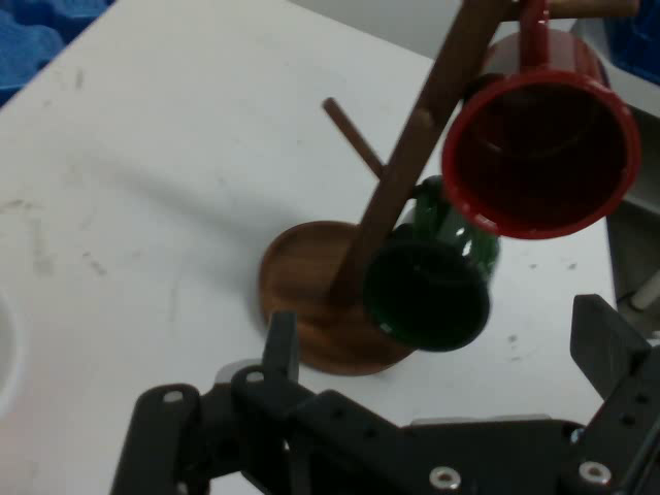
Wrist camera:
Looking through the camera, the point at <145, 417> is about 12 cm away.
In the real scene, the point at <349, 191> and the point at <153, 438> are separated by 48 cm, point to point.
The scene depth at the point at <411, 219> is 40 cm.
The scene depth at the point at <326, 276> is 49 cm.
The distance between the lens and the point at <242, 256> is 50 cm.
The photo places the point at <153, 438> at a depth of 11 cm.
Comparing the point at <349, 191> with the point at <81, 402>, the nearer to the camera is the point at <81, 402>.
